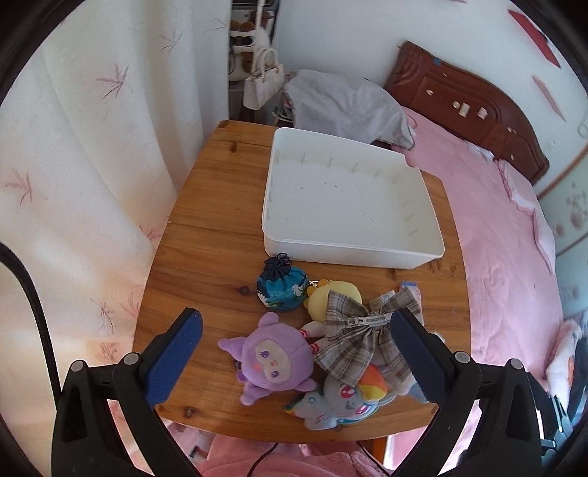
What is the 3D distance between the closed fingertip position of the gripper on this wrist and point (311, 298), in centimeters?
18.8

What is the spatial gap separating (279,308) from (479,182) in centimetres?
128.0

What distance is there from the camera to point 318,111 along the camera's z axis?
726mm

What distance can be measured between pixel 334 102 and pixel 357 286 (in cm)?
73.8

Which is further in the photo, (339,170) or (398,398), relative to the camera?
(339,170)

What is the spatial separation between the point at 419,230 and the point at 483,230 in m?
0.655

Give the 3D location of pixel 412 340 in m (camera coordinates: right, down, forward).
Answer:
(0.051, 0.041, 0.082)

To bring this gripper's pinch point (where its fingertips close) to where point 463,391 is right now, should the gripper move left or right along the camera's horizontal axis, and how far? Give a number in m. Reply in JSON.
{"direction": "right", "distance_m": 0.054}

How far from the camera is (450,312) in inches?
15.27

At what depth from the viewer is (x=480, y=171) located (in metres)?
0.967

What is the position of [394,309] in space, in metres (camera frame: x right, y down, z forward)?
(0.136, 0.087, 0.281)

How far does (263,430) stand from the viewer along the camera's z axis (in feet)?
0.803

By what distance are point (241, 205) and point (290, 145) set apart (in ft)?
0.511

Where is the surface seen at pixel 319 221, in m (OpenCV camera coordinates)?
(0.043, -0.046, 0.415)

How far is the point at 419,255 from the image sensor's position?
322mm

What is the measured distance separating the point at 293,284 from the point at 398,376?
0.651 feet

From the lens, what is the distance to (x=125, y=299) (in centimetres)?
28.9

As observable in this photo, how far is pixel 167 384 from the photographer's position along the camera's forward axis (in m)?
0.065

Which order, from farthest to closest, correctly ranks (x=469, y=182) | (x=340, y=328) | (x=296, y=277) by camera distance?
(x=469, y=182) > (x=296, y=277) > (x=340, y=328)

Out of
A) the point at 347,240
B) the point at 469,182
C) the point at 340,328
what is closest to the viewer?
the point at 340,328

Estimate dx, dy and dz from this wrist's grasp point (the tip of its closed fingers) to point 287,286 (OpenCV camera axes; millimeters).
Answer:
(-12, 22, 183)

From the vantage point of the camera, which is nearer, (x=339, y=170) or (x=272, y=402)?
(x=272, y=402)

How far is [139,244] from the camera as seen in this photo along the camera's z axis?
311 mm

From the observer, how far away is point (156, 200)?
36.8 cm

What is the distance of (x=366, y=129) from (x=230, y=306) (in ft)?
2.635

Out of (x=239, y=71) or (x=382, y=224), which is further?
(x=239, y=71)

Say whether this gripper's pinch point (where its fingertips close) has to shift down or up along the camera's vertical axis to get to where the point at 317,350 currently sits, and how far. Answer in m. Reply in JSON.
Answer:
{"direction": "down", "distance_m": 0.100}
